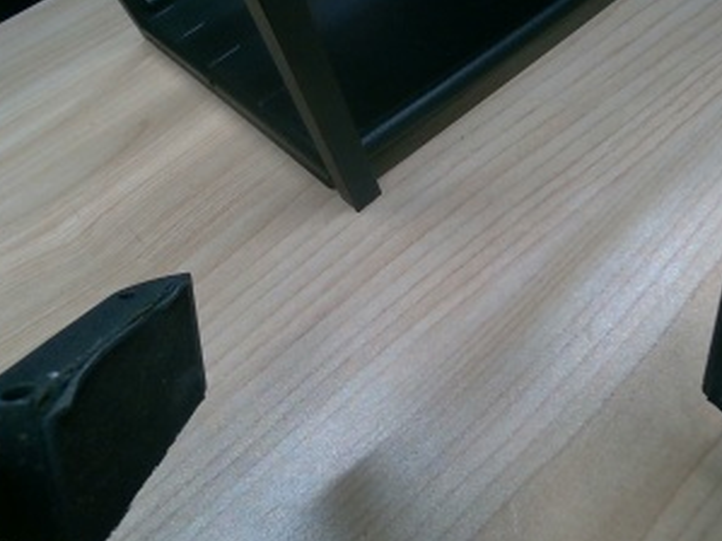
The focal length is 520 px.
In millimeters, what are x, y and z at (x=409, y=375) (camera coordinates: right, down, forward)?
(16, 34, 169)

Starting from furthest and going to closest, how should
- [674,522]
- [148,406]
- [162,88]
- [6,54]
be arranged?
[6,54]
[162,88]
[674,522]
[148,406]

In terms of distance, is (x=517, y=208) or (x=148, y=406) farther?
(x=517, y=208)

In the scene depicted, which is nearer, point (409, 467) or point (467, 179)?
point (409, 467)

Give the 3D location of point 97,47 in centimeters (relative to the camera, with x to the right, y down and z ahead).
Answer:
(-19.6, -16.7, 39.9)

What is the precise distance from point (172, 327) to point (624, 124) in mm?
191

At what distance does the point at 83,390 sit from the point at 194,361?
0.03 meters

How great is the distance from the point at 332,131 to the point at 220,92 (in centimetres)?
12.2

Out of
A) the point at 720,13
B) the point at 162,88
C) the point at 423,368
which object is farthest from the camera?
the point at 162,88

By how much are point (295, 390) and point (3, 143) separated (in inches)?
11.60

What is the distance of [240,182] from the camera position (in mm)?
253

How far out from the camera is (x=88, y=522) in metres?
0.07

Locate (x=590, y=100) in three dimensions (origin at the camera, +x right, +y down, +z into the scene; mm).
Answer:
(98, -72, 215)

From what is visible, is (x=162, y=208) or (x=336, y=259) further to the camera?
(x=162, y=208)

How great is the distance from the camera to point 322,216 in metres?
0.22

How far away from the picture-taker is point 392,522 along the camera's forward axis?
0.475 feet

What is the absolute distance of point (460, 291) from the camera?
181 mm

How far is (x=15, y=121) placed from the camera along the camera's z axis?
14.25 inches

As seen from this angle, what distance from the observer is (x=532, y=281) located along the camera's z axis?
0.17m

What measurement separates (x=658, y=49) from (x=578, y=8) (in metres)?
0.04

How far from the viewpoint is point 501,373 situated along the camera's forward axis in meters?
0.16

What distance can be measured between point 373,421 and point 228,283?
0.09 metres

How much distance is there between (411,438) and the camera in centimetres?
15.6
